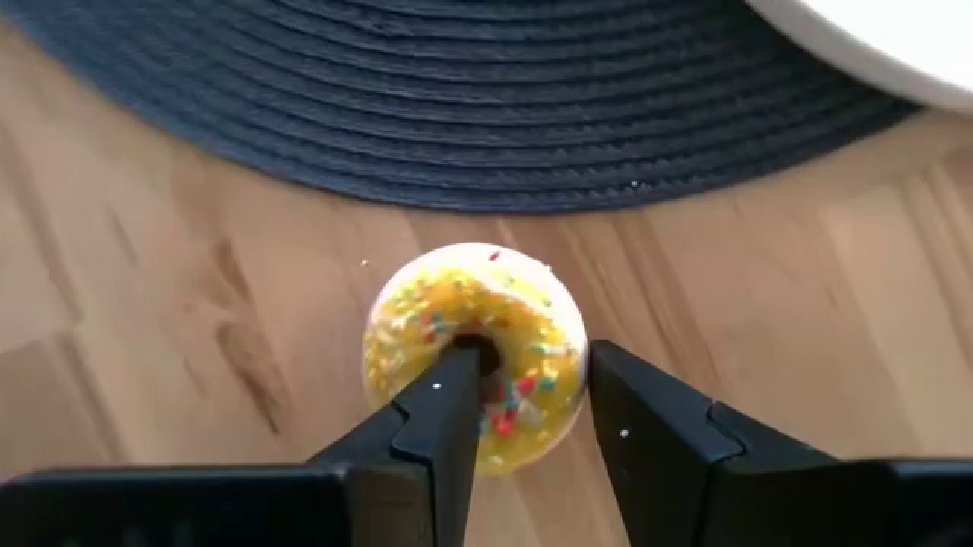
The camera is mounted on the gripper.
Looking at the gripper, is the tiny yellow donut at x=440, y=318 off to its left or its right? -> I'd say left.
